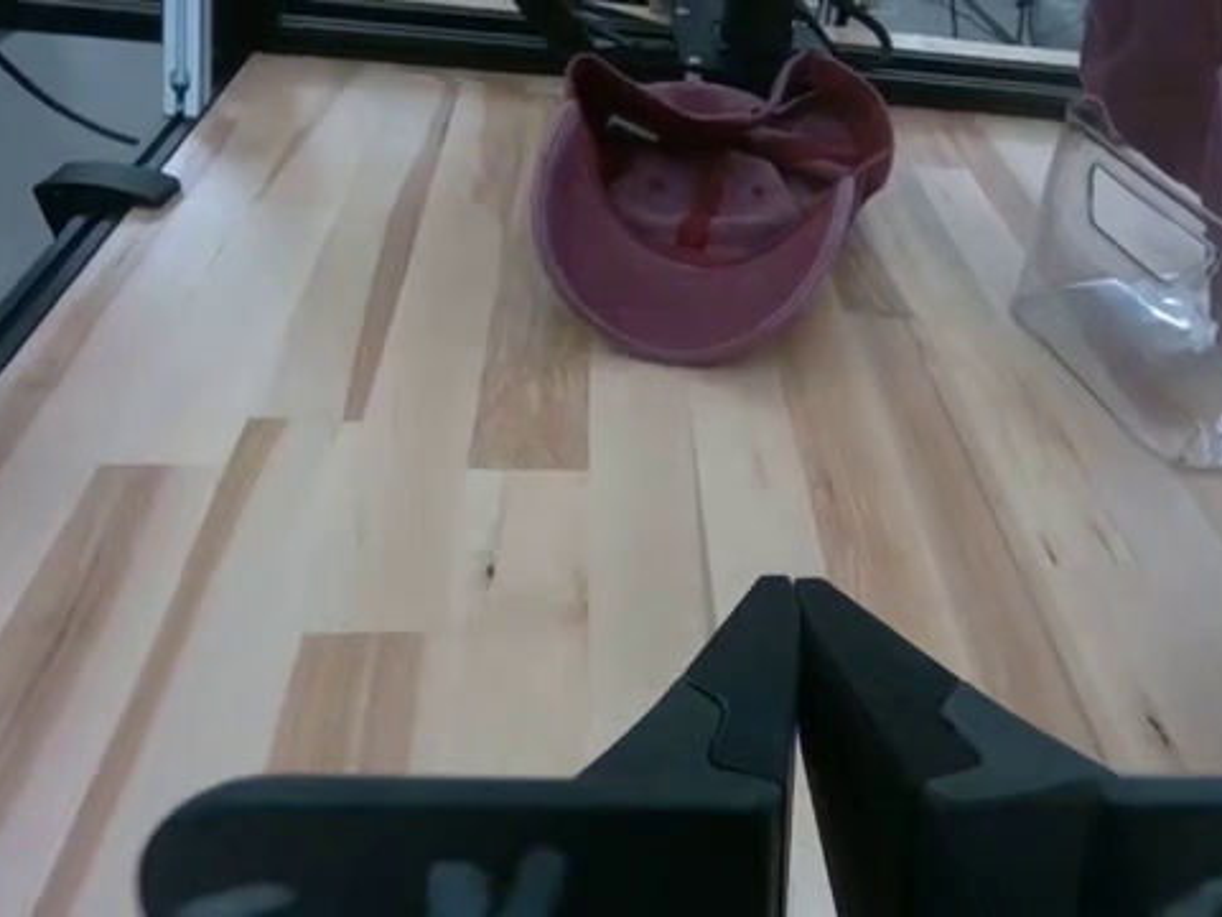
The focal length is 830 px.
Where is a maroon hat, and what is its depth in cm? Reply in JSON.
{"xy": [706, 182], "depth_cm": 47.4}
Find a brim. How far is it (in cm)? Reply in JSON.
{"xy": [678, 309], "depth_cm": 39.3}
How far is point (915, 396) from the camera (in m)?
0.388
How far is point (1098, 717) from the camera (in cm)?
27.6
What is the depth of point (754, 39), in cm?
60.6
